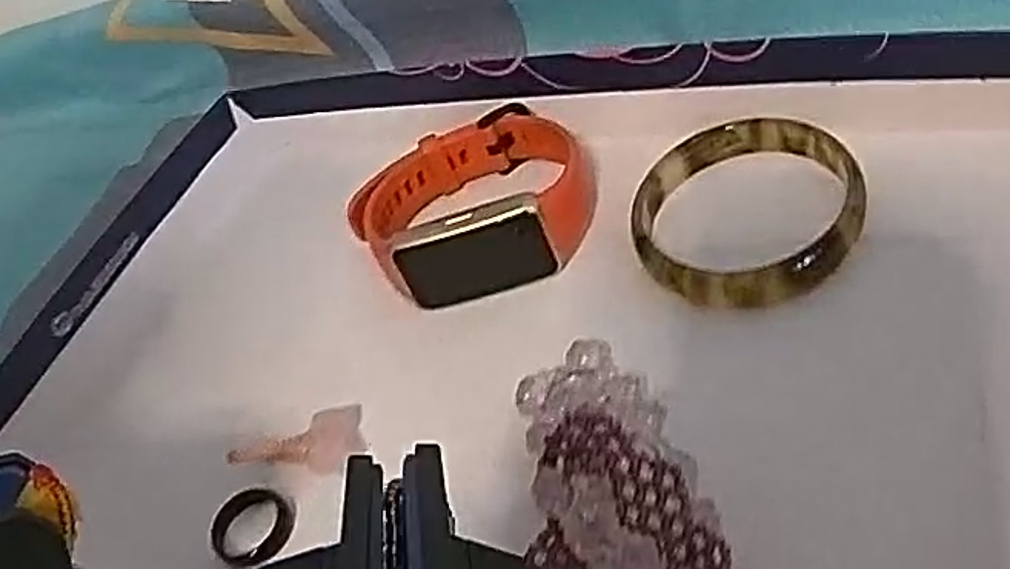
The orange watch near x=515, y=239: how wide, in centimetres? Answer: 6.3 cm
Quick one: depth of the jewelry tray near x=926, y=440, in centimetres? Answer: 16.6 cm
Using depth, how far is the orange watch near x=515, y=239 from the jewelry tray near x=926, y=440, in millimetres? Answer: 114 mm
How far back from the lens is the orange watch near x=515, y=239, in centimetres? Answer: 24.0 cm
